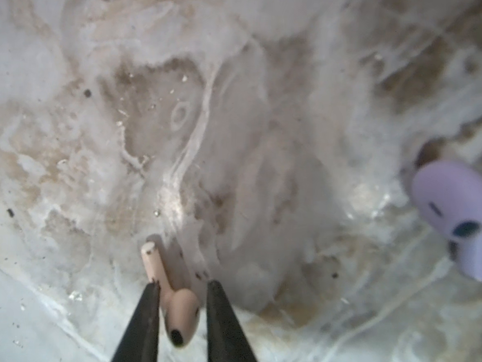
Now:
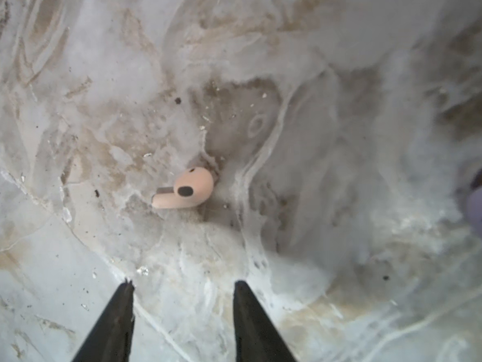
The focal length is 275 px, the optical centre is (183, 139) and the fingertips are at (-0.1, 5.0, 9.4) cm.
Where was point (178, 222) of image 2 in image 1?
[107, 237]
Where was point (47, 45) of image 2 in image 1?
out of view
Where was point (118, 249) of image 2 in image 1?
[45, 274]
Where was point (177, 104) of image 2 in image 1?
[87, 97]
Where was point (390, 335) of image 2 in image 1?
[344, 335]
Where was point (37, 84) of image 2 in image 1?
out of view
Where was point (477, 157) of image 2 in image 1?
[420, 130]
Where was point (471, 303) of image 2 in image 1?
[423, 293]
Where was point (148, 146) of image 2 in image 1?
[61, 151]
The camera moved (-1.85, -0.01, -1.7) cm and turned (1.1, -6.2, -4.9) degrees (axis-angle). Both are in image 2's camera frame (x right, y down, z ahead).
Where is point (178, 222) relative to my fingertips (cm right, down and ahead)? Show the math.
Same point in image 1: (107, 237)
Lens distortion: small
With the camera's turn undone = (107, 237) rotated by (-1.1, 6.2, 4.9) degrees = (130, 235)
Parallax in x = 130 - 178 = -48 px
Pixels from centre = 130 - 183 = -53 px
Depth = (focal length * move right - pixels from centre * move ahead) / parallax = (275 * (-1.85) - (-53) * (-1.7)) / (-48) = (-508.75 - 90.1) / (-48) = -598.85 / (-48) = 12.5 cm
Right of the camera ≈ -0.2 cm
Down from the camera ≈ 3.5 cm
Offset = (right, down, depth) - fingertips = (-0.2, 3.5, 12.5) - (-0.1, 5.0, 9.4) = (-0.1, -1.5, 3.1) cm
Would the fingertips close on that exact spot? no
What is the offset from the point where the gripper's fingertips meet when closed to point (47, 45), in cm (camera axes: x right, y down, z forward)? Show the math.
Same point in image 1: out of view, so can't triangulate
Depth ≈ 13.4 cm
Right of the camera ≈ -6.6 cm
Down from the camera ≈ -4.3 cm
Offset = (right, down, depth) - fingertips = (-6.6, -4.3, 13.4) - (-0.1, 5.0, 9.4) = (-6.5, -9.3, 4.0) cm
Would the fingertips close on that exact spot? no
